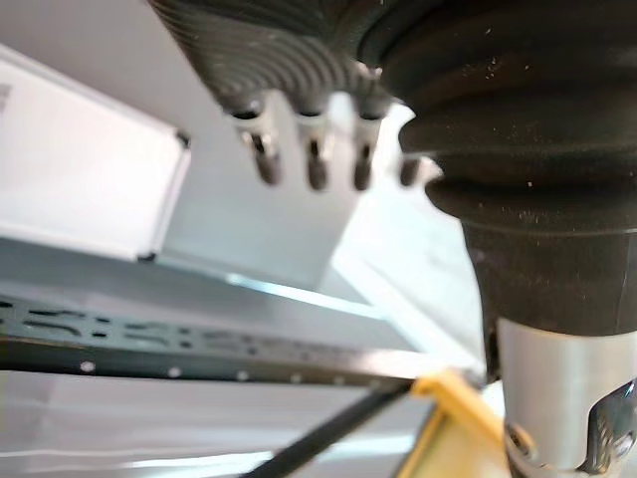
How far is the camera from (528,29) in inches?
1.95

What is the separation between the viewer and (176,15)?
0.08 metres

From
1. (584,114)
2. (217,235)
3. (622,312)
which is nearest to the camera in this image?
(584,114)

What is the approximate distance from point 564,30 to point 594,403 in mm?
86

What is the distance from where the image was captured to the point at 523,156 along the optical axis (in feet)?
0.19

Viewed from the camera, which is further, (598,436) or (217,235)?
(217,235)

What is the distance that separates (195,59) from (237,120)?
0.122 ft

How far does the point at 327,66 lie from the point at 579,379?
4.30 inches

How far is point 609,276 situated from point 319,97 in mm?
93

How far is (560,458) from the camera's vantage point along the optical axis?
8.5 centimetres

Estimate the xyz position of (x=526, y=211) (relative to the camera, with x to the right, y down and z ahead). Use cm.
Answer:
(4.0, -0.8, 6.1)

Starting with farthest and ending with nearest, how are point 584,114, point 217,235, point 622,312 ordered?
point 217,235 > point 622,312 > point 584,114

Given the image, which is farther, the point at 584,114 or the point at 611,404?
the point at 611,404

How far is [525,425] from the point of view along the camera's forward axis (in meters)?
0.09

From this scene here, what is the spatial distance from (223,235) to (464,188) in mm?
1122

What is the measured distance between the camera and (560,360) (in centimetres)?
7.8

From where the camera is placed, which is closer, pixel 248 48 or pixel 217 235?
pixel 248 48

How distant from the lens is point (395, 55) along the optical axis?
0.07 metres

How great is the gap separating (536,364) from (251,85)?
12.1 cm

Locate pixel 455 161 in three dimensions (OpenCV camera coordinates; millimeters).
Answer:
(31, -21, 74)

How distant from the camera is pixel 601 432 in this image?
78 mm

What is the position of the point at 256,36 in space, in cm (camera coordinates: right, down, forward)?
(-1.9, -5.8, 8.2)

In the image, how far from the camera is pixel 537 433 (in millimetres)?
88
